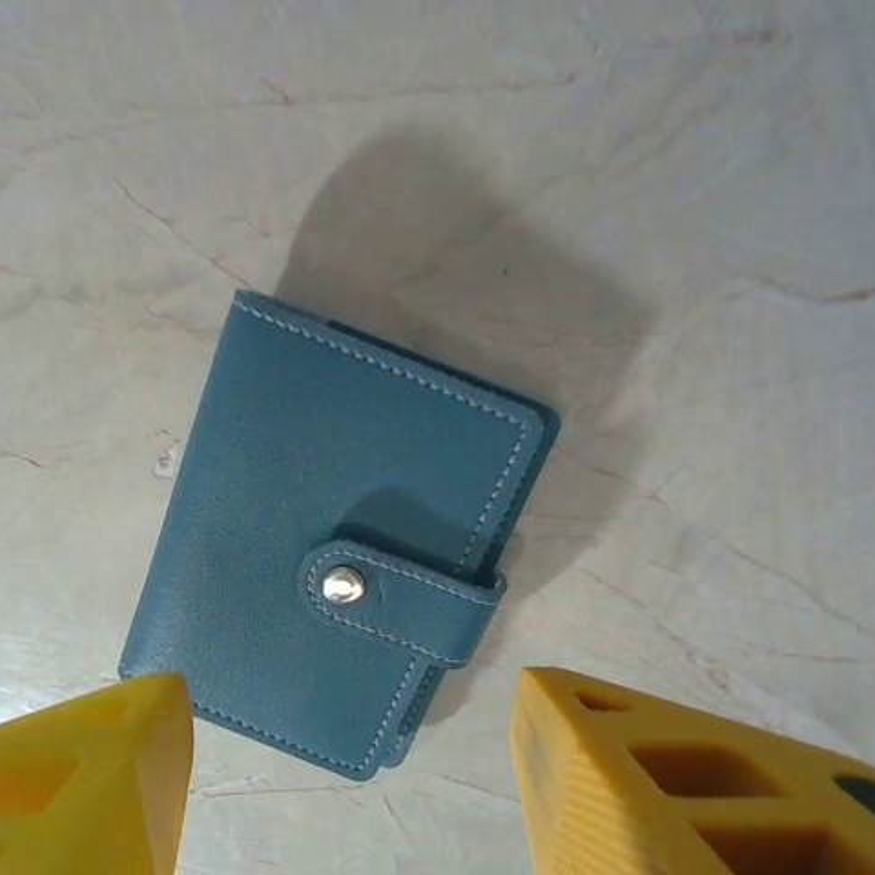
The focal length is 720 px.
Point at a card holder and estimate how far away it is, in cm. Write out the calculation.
Position in the image: (356, 478)
Opposite edges: (175, 488), (497, 606)
Size in the image = √((497 − 175)² + (606 − 488)²) = 343 px
Actual size ≈ 8.0 cm
Depth = focal length × actual size / size in the image = 720 × 8.0 / 343 = 16.8 cm
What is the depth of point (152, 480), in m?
0.189
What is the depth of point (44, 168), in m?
0.173
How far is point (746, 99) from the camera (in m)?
0.140
